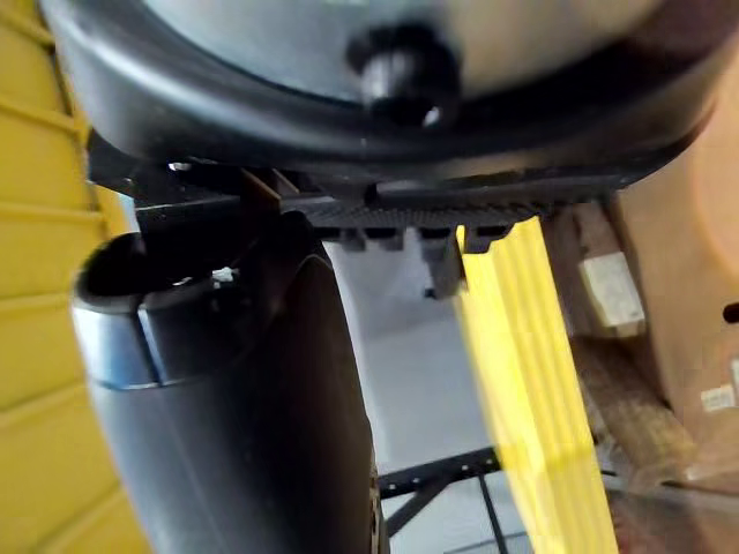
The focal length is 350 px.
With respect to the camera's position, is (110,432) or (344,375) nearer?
(110,432)

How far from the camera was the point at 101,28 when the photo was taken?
1.85 inches

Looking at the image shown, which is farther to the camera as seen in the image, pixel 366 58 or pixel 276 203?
pixel 276 203

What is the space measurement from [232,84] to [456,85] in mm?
32

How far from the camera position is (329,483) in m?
0.07

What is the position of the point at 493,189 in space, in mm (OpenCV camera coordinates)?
(24, -19, 72)

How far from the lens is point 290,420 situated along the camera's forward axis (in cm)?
6.3

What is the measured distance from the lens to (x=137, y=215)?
68 millimetres

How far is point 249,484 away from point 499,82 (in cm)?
7.6

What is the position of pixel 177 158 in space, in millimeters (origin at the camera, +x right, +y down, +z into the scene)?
(-35, -22, 62)

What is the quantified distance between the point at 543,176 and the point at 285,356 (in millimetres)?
57

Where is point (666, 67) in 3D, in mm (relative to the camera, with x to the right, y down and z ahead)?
(42, -31, 49)

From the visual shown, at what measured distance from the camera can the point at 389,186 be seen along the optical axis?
0.244ft

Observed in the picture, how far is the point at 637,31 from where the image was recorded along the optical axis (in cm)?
4.6

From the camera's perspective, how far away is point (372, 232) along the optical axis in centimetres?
10.3

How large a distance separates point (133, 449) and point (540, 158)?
83mm

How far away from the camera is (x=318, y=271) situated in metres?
0.08

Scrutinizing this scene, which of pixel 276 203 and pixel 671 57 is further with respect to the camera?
pixel 276 203

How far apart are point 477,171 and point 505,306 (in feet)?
0.78

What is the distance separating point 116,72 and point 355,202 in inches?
1.72

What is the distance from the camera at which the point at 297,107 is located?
5.3 centimetres
